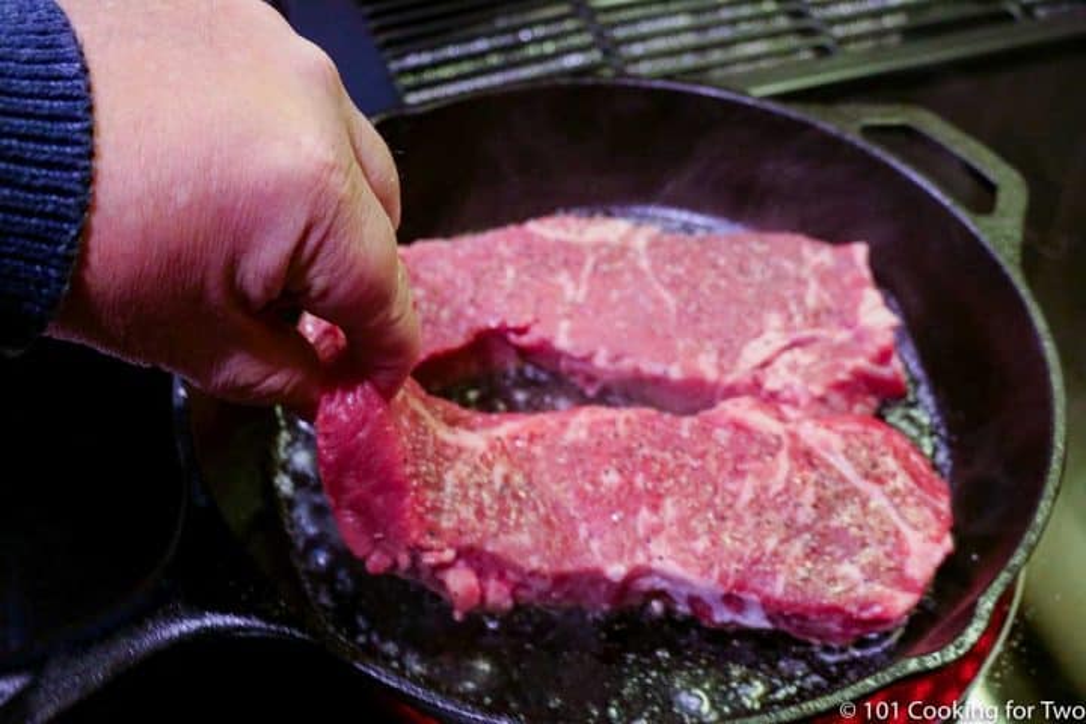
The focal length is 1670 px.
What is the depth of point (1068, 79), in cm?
75.2
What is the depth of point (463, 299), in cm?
61.9
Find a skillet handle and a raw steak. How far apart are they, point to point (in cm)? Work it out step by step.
Skillet handle: at (960, 150), depth: about 63.5 cm
Raw steak: at (638, 507), depth: about 55.8 cm
Offset across the image: about 18.1 cm
Depth offset = 63.5 - 55.8 = 7.7 cm
Total distance = sqrt(offset across the image^2 + depth offset^2) = sqrt(18.1^2 + 7.7^2) = 19.7 cm
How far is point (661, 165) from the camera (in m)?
0.69
